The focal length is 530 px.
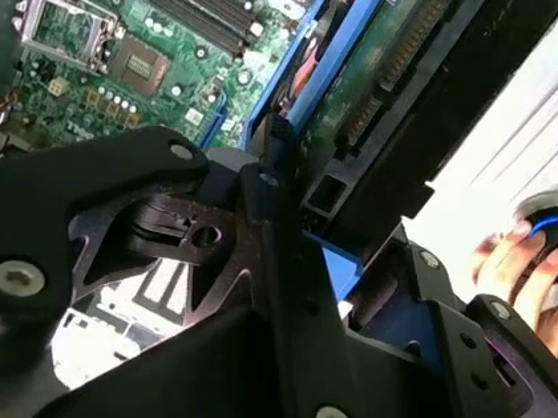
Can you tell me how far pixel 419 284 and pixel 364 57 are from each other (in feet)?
0.180

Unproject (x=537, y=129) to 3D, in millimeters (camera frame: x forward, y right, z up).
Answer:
(431, 215, 66)

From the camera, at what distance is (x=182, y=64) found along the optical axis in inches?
16.76

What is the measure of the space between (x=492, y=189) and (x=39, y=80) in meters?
0.404

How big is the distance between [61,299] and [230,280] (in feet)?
0.127

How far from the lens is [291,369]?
7.0cm

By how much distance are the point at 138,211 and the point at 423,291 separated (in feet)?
0.200

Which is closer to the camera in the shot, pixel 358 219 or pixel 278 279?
pixel 278 279

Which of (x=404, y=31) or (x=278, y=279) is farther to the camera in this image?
(x=404, y=31)

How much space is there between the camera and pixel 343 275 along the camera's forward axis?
0.127 metres

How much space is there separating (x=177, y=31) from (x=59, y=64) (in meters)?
0.108

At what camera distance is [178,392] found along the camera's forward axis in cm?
6.8

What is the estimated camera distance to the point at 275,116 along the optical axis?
0.503ft

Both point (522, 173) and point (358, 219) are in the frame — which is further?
point (522, 173)

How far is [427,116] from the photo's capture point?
11.2 cm

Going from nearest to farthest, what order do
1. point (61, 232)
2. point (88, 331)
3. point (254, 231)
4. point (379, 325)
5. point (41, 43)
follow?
point (61, 232) < point (254, 231) < point (379, 325) < point (88, 331) < point (41, 43)

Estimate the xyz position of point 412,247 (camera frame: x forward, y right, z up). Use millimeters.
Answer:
(127, 33, -9)

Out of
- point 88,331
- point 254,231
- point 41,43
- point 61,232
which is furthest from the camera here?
point 41,43

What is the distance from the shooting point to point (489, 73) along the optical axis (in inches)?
4.20

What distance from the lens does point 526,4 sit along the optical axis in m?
0.100

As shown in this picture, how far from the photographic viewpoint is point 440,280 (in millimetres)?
120

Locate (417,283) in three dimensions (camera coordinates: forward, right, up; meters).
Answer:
(0.113, 0.030, -0.016)

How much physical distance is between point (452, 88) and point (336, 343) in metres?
0.061
